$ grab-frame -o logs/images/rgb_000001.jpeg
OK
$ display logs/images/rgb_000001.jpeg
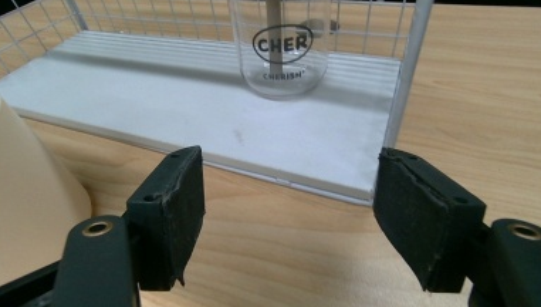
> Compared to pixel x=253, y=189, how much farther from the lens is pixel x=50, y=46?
~0.205 metres
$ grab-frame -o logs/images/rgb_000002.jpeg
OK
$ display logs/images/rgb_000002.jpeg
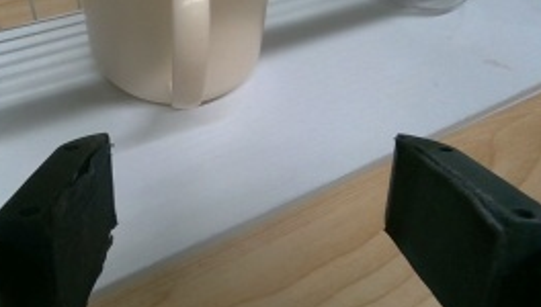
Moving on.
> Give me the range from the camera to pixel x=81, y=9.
~0.229 metres
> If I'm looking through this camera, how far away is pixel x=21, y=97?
~0.191 metres
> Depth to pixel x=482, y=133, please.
~0.255 metres
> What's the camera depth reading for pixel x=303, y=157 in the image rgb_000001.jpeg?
~0.200 metres
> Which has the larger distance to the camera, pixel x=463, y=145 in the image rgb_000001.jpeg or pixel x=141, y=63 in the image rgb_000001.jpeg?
Pixel x=141, y=63 in the image rgb_000001.jpeg
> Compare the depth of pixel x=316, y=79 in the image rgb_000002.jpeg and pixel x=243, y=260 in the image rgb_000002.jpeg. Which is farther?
Pixel x=316, y=79 in the image rgb_000002.jpeg
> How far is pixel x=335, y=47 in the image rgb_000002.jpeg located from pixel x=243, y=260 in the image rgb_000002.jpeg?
~0.128 metres
